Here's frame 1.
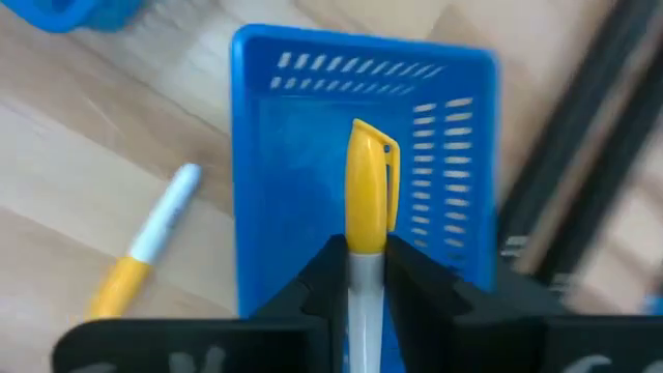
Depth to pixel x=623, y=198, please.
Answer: 24.9 cm.
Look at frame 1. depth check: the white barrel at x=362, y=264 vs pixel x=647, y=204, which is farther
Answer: Pixel x=647, y=204.
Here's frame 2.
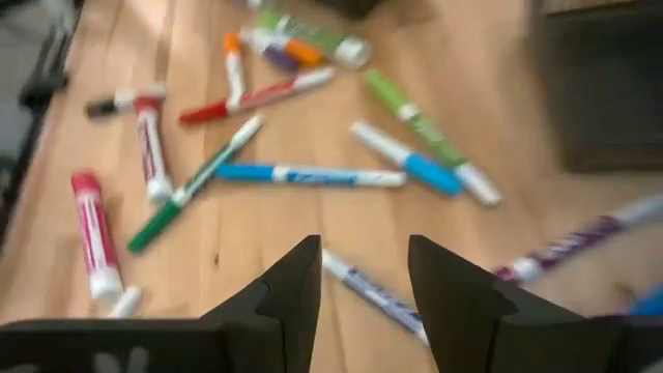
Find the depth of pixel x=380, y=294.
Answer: 18.6 cm.
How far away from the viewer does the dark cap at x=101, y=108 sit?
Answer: 32.2 cm.
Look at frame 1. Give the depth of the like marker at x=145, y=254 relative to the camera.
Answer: 16.2 cm.
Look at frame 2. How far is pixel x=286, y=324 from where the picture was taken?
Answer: 6.1 cm.
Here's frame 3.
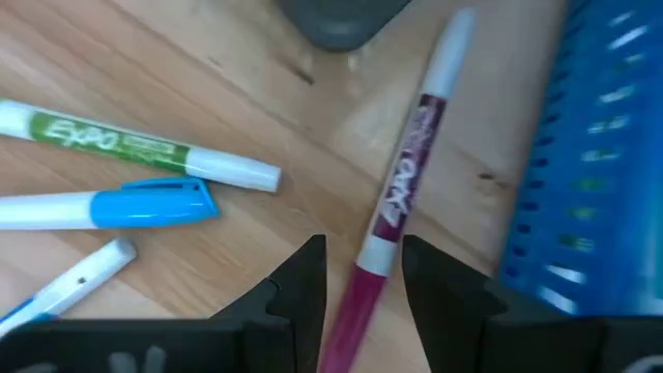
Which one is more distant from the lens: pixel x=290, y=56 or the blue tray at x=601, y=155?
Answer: Pixel x=290, y=56.
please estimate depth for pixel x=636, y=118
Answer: 7.4 cm.
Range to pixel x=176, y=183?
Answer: 10.9 cm.
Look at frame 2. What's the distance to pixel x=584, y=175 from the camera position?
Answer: 19.6 cm.
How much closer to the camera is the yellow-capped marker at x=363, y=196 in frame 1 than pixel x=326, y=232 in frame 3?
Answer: 2.0 cm.
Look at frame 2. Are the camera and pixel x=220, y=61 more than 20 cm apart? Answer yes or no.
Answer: Yes.
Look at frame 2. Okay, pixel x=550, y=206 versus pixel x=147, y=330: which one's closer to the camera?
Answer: Pixel x=147, y=330.
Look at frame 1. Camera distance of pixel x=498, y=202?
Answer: 23.1 cm.
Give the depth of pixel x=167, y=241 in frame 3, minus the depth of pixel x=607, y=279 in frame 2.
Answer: -5.5 cm.
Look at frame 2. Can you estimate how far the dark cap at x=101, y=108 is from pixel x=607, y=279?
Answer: 41.4 cm.
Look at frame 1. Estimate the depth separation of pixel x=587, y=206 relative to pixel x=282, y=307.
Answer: 17.6 cm.
